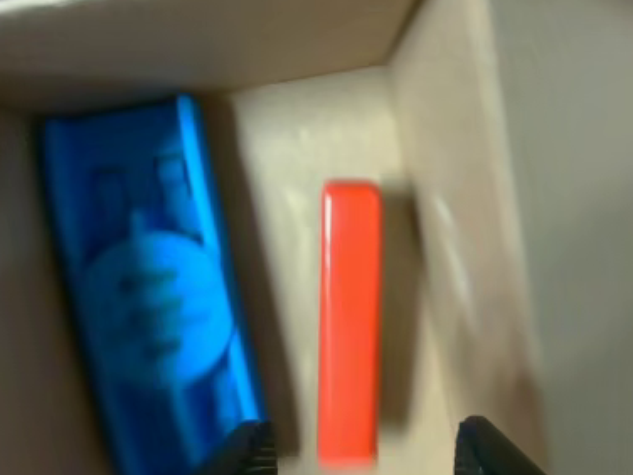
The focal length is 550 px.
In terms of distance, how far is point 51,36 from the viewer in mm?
129

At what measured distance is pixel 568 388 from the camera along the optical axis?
129mm

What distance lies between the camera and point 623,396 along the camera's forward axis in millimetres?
151

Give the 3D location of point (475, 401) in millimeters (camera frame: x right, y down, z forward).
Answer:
(53, 54, 175)

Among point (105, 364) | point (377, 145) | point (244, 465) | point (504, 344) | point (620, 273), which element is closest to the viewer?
point (244, 465)

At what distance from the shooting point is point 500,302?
130 mm

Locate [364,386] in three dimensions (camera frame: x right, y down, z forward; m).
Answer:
(0.017, 0.052, 0.187)

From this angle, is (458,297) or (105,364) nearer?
(458,297)

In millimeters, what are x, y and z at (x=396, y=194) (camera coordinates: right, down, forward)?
(32, -17, 217)

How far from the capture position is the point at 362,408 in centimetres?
18.9

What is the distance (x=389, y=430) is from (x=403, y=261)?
7.1 cm

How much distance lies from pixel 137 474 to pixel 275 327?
2.86 inches

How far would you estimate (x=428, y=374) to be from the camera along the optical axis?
22.2 centimetres

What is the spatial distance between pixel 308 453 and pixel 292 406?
0.022 metres

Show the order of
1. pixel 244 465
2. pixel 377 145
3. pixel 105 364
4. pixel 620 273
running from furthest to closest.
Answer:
pixel 377 145 > pixel 105 364 > pixel 620 273 > pixel 244 465

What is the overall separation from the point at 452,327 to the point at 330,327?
44 mm

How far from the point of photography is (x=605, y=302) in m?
0.147

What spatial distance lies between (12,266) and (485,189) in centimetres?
13.9

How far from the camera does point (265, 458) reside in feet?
0.284

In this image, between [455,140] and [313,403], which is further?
[313,403]

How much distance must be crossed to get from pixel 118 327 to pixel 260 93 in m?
0.100

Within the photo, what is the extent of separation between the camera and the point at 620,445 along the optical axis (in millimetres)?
148
